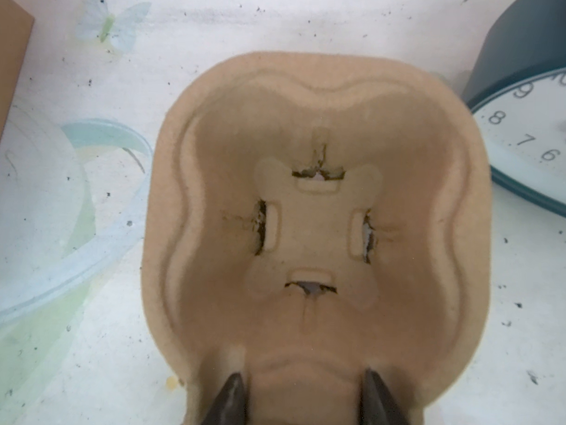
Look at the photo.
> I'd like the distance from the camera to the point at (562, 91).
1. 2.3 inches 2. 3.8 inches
2.
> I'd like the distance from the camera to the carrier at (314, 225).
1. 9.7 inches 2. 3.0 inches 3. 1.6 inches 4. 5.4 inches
4.
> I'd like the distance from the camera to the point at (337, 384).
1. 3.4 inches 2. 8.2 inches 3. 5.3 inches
1.
